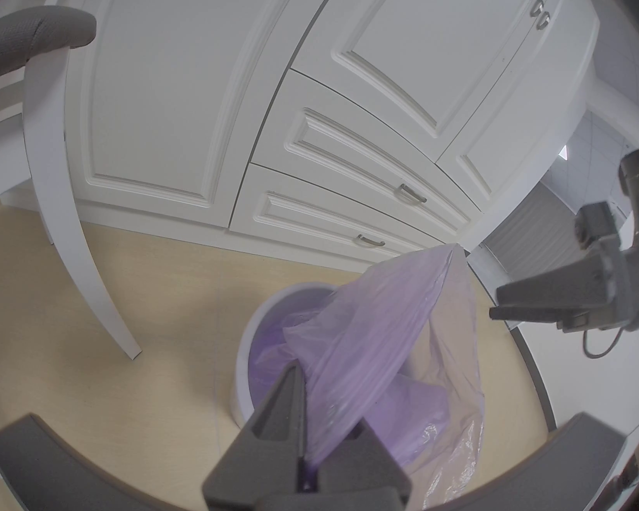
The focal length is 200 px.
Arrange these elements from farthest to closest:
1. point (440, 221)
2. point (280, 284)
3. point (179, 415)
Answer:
point (440, 221), point (280, 284), point (179, 415)

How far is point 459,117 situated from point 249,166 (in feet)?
1.565

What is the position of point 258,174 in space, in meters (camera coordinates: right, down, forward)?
(-0.120, -0.162, 0.372)

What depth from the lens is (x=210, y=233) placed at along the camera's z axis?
1.507 feet

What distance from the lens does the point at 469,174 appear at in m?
0.480

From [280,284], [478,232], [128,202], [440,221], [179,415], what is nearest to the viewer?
[179,415]

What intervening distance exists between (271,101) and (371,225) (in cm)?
39.6

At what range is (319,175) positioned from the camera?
15.92 inches

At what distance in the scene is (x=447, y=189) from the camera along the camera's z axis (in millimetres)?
503

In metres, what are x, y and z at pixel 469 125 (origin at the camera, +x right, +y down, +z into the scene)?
(0.366, -0.314, 0.367)

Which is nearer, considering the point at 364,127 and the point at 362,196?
the point at 364,127

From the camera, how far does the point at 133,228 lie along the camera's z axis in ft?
1.238

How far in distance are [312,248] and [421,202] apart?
33.7 centimetres

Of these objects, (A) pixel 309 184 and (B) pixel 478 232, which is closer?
(A) pixel 309 184

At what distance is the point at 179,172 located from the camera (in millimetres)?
320

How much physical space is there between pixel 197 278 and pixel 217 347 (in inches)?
6.67

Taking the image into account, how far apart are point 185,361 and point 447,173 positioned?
73.7cm

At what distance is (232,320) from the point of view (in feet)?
1.303

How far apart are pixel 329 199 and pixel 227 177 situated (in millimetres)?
228

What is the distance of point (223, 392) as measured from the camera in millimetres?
294

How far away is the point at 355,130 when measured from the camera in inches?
13.64

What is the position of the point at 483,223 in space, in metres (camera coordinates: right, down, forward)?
(1.579, -0.309, 1.611)

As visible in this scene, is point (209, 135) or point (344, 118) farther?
point (344, 118)
